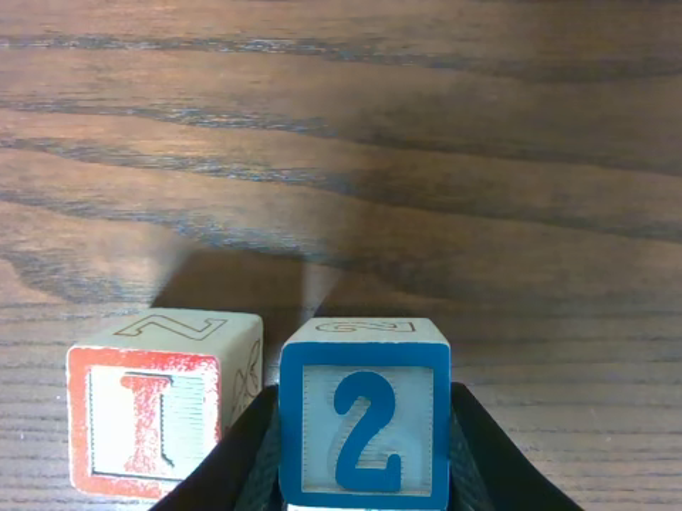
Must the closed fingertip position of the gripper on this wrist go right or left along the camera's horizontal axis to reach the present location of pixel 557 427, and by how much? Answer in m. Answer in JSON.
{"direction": "right", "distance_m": 0.050}

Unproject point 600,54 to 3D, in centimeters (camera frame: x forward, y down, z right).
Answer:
(9.9, -4.5, 5.8)

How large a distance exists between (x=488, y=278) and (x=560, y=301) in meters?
0.018

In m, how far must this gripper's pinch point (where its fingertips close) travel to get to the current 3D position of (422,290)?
0.034

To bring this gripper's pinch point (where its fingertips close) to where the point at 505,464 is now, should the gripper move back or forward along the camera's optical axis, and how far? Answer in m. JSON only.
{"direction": "back", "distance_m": 0.031}

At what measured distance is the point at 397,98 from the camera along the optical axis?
10.5 cm

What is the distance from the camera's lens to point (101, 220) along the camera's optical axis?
115mm

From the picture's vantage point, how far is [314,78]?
4.18 inches

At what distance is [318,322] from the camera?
104mm

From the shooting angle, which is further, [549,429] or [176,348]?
[549,429]

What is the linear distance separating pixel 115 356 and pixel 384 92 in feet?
0.257

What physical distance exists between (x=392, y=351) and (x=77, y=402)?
0.060 m

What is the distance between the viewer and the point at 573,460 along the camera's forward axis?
111mm

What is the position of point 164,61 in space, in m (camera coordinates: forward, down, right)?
(0.109, -0.046, -0.041)

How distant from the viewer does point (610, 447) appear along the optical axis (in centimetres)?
11.0

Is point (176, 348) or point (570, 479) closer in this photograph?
point (176, 348)

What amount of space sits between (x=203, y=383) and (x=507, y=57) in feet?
0.307

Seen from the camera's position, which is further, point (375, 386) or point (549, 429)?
point (549, 429)

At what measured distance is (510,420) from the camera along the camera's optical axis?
0.111 metres

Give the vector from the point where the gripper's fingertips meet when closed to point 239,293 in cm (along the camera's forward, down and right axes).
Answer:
(1.9, -2.5, -2.8)

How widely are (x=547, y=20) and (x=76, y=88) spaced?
0.111 m

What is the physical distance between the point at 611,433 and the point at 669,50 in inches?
3.53

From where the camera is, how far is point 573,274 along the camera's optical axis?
10.6 cm

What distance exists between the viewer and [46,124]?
0.113m

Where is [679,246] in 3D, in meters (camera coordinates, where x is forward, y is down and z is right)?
(0.103, -0.002, 0.078)
